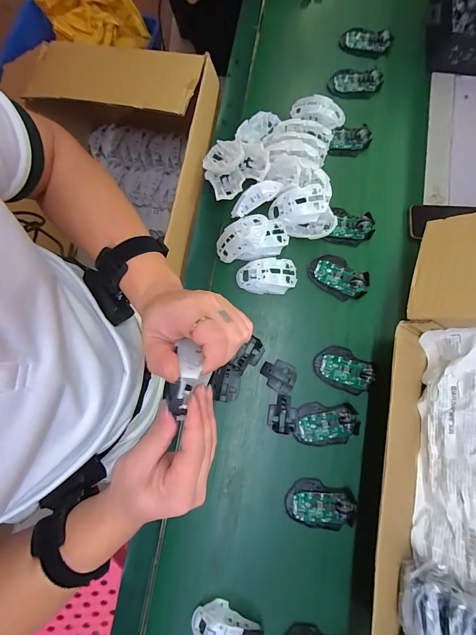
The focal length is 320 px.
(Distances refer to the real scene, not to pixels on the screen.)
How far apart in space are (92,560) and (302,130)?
72.7 centimetres

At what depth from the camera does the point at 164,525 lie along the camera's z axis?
55.1cm

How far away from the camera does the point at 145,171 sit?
2.810ft

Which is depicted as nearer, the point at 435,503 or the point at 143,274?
the point at 143,274

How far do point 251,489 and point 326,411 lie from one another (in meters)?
0.191

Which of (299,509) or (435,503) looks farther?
(299,509)

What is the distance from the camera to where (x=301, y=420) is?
56.3cm

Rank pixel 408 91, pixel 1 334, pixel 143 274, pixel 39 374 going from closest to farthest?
pixel 1 334 → pixel 39 374 → pixel 143 274 → pixel 408 91

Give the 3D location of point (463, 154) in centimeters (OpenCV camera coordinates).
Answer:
(49.3, -35.7, 68.9)

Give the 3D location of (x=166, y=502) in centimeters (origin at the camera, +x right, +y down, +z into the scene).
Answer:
(-6.1, 15.6, 26.6)

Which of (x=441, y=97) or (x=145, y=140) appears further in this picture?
(x=145, y=140)

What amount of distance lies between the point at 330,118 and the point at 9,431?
0.745 m

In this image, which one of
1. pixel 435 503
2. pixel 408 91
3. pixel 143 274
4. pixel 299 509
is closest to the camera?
pixel 143 274

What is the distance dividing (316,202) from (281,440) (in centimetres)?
43.7

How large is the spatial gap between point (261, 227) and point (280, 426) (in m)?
0.361

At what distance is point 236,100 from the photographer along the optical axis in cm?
70.0

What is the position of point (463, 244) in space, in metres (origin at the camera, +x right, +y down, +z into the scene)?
(0.330, -0.106, 0.460)

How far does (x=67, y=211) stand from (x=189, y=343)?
20.9 cm

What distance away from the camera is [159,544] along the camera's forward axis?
53.9cm

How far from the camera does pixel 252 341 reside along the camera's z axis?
23.43 inches

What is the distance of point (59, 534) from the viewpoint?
294 millimetres

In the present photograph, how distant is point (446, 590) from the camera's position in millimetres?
388

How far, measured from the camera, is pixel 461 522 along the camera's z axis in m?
0.431
